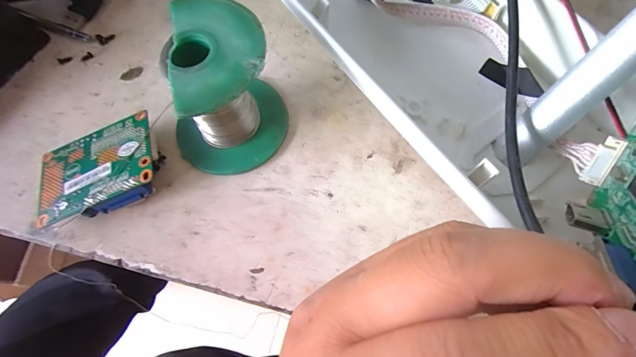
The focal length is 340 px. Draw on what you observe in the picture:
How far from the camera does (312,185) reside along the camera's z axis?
0.663 feet

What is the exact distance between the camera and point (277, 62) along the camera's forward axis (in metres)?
0.232

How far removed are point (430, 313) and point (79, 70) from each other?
275mm

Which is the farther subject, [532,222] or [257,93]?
[257,93]

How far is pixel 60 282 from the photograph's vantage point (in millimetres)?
417

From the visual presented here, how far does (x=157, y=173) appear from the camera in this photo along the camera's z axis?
0.210 meters

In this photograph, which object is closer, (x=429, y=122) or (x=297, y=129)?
(x=429, y=122)

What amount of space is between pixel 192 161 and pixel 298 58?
99 mm

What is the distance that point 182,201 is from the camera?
205 mm

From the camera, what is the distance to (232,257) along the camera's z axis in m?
0.187

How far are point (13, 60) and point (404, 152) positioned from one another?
287mm

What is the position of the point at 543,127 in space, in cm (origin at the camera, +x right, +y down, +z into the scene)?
(10.8, -2.4, 15.7)

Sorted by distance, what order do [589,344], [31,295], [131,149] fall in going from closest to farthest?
[589,344] < [131,149] < [31,295]

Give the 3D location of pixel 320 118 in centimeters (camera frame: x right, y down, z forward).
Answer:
(0.2, -3.9, 21.8)

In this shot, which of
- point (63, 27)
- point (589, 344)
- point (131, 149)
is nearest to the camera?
point (589, 344)

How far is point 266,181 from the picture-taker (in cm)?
20.6

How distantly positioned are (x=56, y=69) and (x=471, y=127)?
0.270 m

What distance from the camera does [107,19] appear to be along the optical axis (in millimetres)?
261

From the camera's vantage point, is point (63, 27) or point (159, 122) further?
point (63, 27)

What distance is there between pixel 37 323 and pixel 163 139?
293 mm

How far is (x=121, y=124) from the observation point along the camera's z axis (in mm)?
211

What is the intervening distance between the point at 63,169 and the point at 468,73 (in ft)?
0.797

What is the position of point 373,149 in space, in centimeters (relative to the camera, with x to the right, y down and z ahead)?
(3.5, -1.8, 20.8)
